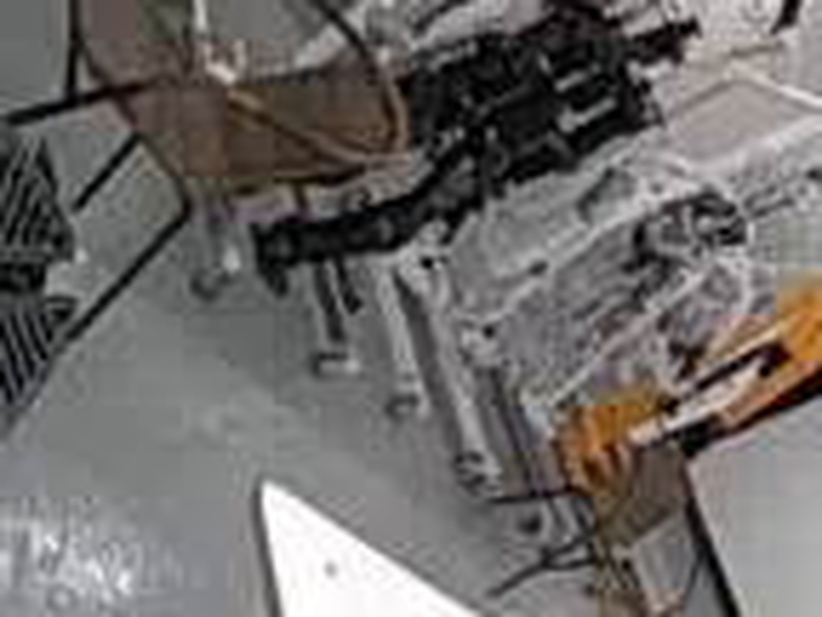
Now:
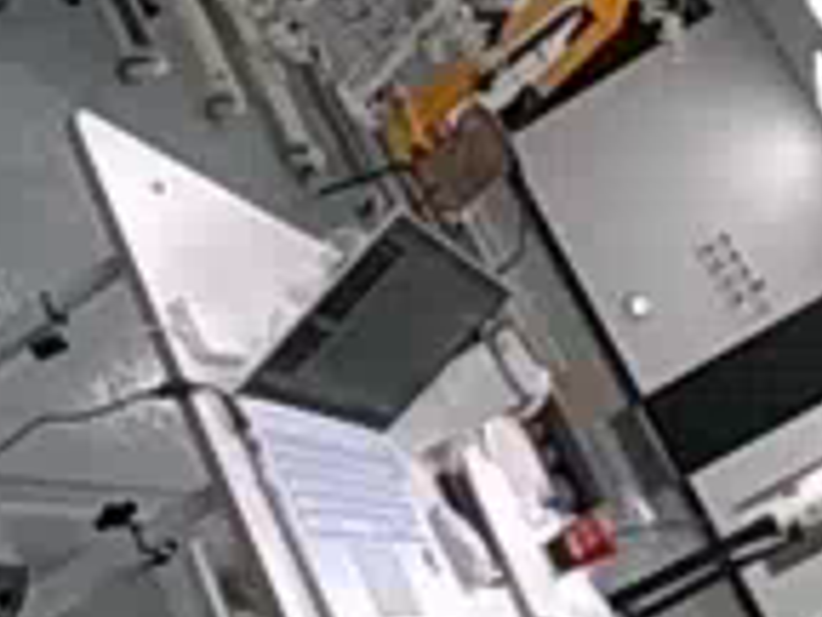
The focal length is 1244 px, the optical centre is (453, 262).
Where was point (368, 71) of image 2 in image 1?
[554, 381]
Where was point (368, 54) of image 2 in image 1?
[556, 365]
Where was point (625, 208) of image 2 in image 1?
[800, 551]
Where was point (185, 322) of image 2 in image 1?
out of view
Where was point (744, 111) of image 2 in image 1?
out of view
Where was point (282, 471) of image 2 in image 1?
out of view
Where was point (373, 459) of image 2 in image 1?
out of view
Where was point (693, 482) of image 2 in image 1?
out of view
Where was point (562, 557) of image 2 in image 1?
out of view
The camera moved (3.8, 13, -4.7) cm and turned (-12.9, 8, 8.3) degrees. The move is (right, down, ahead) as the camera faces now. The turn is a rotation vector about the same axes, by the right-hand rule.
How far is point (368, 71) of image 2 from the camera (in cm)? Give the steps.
Same point in image 1: (554, 381)
Lens distortion: small
Corrected for the turn = (554, 381) rotated by (12.9, -8, -8.3) degrees = (376, 97)
Disparity in y = 97 - 71 = 26 px
Pixels from centre = 97 - 262 = -165 px
Depth = (focal length × move down - pixels from centre × move ahead) / disparity = (1244 × 13 - (-165) × (-4.7)) / 26 = (16172 - 775.5) / 26 = 15396.5 / 26 = 592.2 cm
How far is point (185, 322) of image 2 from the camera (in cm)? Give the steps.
Same point in image 1: out of view, so can't triangulate
Depth by eye ≈ 114.3 cm
